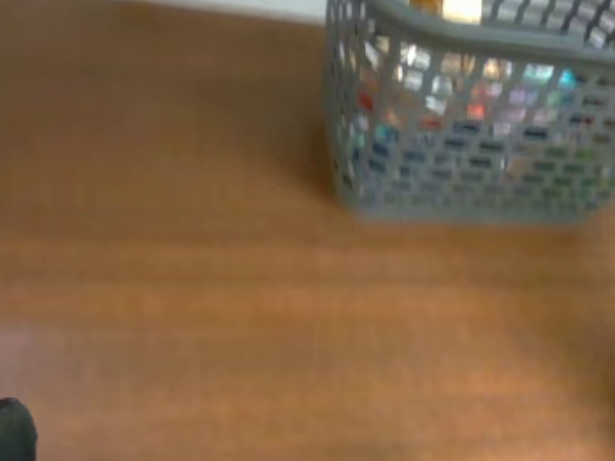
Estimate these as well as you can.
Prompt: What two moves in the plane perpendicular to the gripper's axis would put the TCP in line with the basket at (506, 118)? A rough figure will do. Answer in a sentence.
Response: You'd move 118 millimeters to the right and 64 millimeters down.

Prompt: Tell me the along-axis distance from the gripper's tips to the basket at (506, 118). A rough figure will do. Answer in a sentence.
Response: That'd be 429 millimeters.

